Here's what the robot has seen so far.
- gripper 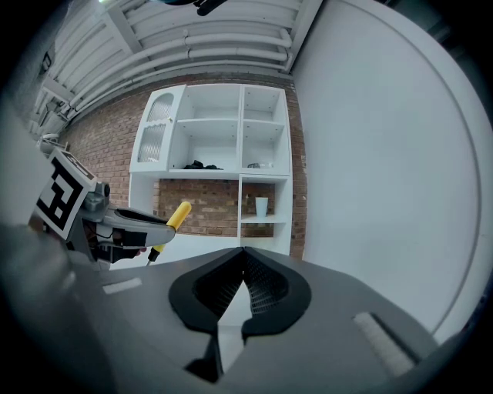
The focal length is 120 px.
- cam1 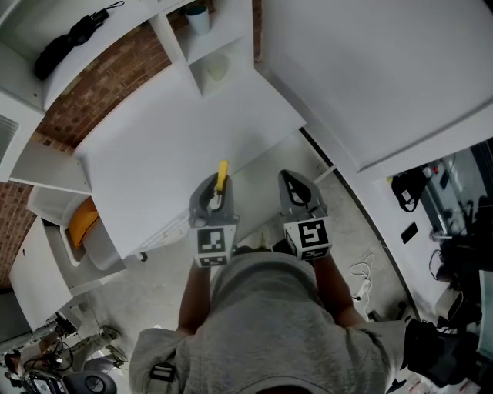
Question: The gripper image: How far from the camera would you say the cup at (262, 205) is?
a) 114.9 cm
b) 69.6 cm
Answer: b

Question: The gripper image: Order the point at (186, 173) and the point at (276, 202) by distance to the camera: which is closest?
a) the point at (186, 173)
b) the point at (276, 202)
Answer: a

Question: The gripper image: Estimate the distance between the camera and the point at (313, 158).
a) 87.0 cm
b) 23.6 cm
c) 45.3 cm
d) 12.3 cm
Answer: a

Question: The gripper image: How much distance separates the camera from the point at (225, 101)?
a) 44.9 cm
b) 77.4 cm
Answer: b

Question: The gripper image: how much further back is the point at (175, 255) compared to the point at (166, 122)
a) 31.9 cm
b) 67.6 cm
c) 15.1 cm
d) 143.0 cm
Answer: c

